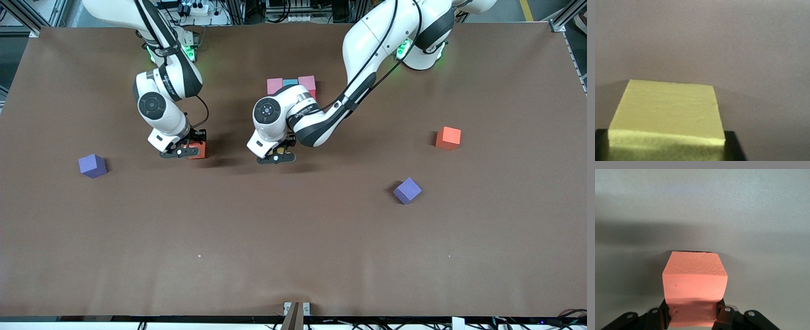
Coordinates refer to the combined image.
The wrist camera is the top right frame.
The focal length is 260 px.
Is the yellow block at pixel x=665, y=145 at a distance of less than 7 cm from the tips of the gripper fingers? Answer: yes
